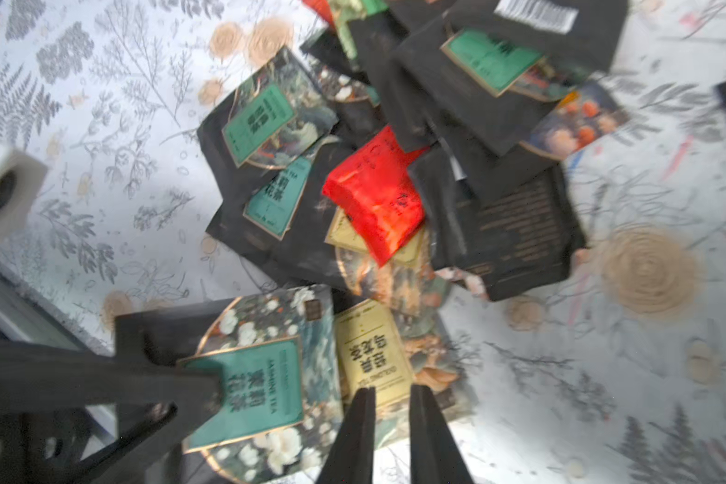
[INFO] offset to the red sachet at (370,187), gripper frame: left: 1 centimeter, up: 3 centimeters and forward: 9 centimeters
